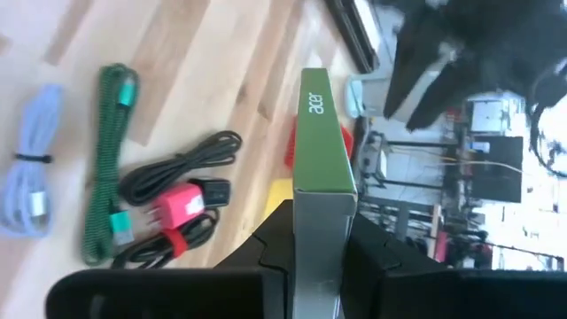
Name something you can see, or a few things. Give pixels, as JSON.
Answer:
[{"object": "pale grey cord", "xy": [32, 177]}, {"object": "green braided cord", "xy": [112, 151]}]

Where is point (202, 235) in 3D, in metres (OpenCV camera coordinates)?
(-0.094, 0.084, 0.326)

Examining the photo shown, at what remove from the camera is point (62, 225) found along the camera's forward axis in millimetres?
227

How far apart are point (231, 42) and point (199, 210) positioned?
212 millimetres

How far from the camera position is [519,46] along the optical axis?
209mm

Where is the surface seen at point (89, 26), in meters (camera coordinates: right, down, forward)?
(-0.159, -0.109, 0.230)

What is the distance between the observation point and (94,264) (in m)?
0.238

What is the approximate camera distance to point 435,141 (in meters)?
3.288

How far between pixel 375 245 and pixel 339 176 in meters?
0.019

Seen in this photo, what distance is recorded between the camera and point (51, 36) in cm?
21.1

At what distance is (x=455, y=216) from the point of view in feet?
9.867

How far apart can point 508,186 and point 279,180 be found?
124.96 inches

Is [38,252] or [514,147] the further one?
[514,147]

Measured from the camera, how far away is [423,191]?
124.05 inches

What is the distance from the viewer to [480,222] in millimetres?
2914

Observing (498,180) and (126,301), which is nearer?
(126,301)

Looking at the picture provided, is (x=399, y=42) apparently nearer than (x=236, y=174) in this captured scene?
Yes

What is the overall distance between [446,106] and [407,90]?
0.126 feet
